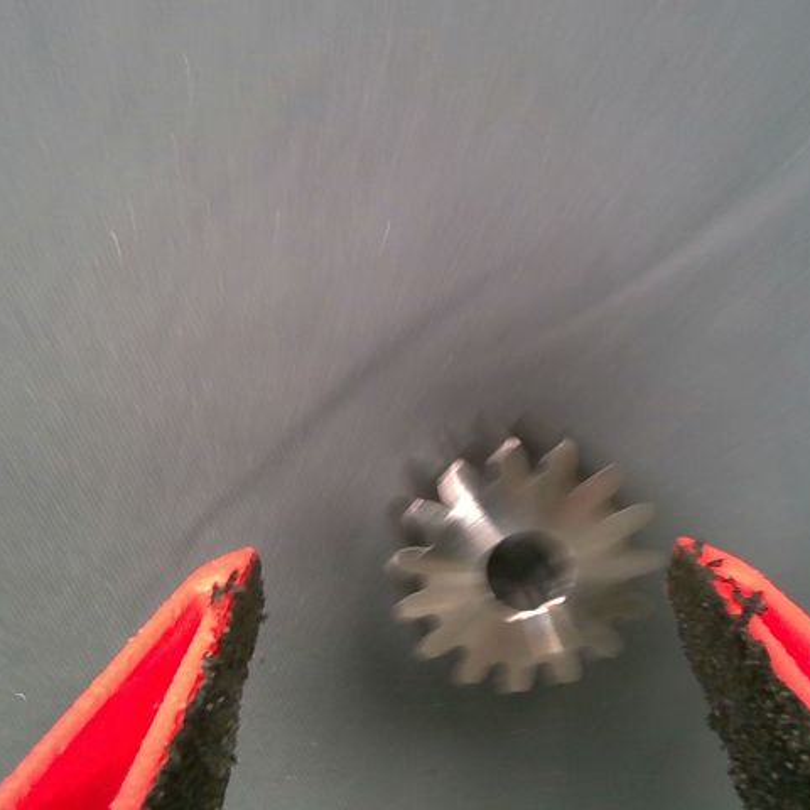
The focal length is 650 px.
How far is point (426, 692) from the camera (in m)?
0.164
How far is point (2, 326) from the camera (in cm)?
14.1
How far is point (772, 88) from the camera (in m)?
0.142
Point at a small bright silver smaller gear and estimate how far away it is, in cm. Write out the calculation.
Location: (522, 611)
Opposite edges: (437, 483), (610, 656)
Size in the image = sqrt((610 - 437)**2 + (656 - 483)**2) = 245 px
Real size ~ 5.5 cm
Depth = focal length * real size / size in the image = 650 * 5.5 / 245 = 14.6 cm
